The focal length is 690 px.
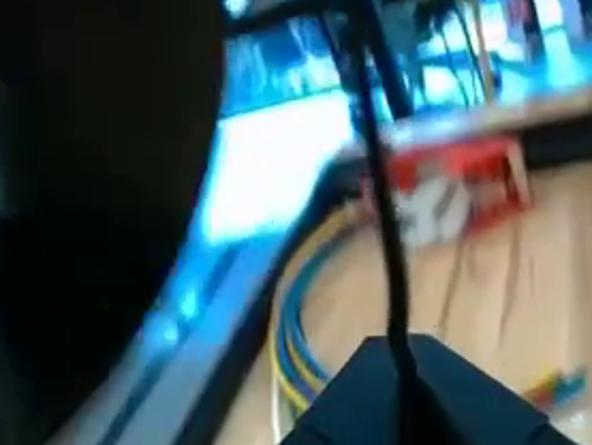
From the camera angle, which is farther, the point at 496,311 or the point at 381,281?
the point at 381,281

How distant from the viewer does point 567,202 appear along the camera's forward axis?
55.1cm

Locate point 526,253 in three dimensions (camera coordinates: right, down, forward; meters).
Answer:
(0.174, 0.023, 0.512)

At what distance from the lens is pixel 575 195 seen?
55.2cm

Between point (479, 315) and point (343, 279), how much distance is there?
142mm

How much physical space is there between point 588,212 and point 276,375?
26.8 cm

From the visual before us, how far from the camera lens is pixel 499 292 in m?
0.486

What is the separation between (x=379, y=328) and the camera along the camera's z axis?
505mm

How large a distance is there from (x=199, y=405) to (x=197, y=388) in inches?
0.65

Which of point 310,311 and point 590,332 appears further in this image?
point 310,311

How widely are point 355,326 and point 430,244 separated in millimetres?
106

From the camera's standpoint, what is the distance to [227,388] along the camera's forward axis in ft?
1.680

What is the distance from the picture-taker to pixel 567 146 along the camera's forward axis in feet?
1.941

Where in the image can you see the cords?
(377, 187)

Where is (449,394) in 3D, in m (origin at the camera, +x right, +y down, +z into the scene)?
(0.018, 0.020, 0.080)

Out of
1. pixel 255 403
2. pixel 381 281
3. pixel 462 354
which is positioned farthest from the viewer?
pixel 381 281

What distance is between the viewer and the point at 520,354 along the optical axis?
0.425m

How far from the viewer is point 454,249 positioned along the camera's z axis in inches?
21.99
